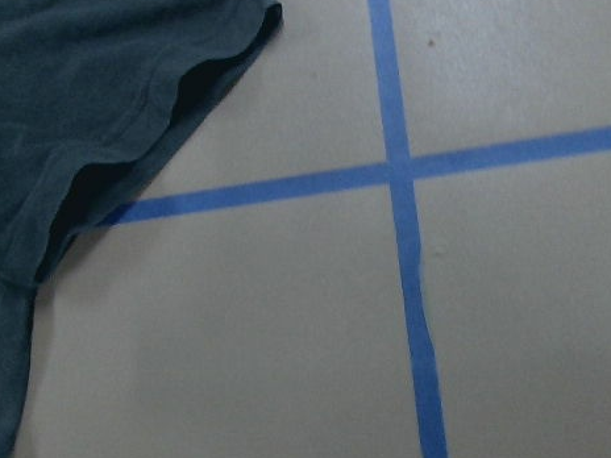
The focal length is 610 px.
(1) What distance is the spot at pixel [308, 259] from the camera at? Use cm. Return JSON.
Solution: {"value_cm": 25.8}
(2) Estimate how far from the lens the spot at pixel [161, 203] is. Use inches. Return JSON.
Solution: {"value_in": 11.1}
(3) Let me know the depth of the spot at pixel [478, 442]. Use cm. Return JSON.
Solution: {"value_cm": 22.6}
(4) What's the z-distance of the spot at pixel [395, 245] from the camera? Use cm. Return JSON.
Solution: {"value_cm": 25.1}
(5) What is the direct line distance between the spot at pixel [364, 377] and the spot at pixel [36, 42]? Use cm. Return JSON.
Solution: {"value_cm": 23.9}
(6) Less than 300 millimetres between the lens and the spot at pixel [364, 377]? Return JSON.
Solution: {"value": true}
